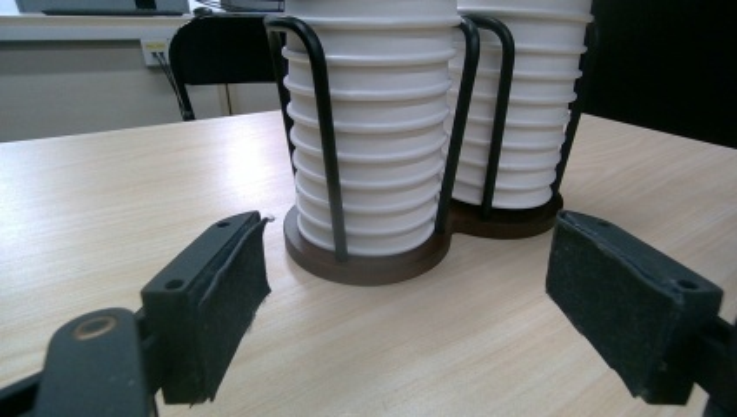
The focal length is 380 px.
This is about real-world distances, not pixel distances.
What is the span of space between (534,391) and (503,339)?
0.027m

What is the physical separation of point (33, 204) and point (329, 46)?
10.67 inches

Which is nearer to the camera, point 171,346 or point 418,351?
point 171,346

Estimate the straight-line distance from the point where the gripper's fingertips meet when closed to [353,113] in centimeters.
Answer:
7.8

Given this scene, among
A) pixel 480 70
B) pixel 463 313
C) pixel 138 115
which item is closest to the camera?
pixel 463 313

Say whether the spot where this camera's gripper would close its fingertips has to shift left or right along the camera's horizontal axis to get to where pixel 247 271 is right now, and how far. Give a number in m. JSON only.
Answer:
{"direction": "left", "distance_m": 0.039}

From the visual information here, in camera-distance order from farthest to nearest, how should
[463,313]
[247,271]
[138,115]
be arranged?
[138,115], [463,313], [247,271]

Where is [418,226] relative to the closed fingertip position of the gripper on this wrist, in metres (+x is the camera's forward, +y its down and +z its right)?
(0.097, 0.003, 0.018)

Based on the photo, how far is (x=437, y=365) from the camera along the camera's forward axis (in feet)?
0.528

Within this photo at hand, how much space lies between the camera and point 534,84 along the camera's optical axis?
0.699 feet

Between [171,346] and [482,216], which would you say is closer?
[171,346]

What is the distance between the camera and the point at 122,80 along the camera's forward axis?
52.15 inches

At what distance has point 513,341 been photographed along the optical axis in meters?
0.173

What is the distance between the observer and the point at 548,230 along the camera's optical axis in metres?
0.259

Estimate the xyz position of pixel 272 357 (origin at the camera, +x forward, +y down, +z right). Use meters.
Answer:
(0.164, 0.065, -0.042)

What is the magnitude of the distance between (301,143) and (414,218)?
7.2cm

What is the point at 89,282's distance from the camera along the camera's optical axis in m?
0.204

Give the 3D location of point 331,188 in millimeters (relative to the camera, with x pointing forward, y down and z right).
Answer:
(186, -10, -19)

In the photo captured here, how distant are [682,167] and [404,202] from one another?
1.106 feet

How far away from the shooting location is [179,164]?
354 millimetres

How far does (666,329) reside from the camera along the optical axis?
62 millimetres

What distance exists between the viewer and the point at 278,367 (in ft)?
0.522

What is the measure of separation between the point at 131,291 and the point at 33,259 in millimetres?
76

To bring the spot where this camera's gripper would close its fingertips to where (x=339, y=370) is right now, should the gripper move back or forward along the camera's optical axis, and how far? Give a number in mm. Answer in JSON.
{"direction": "forward", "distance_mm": 45}

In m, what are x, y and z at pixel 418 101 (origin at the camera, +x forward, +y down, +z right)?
(0.173, -0.049, 0.023)

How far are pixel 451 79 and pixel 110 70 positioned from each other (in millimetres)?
1500
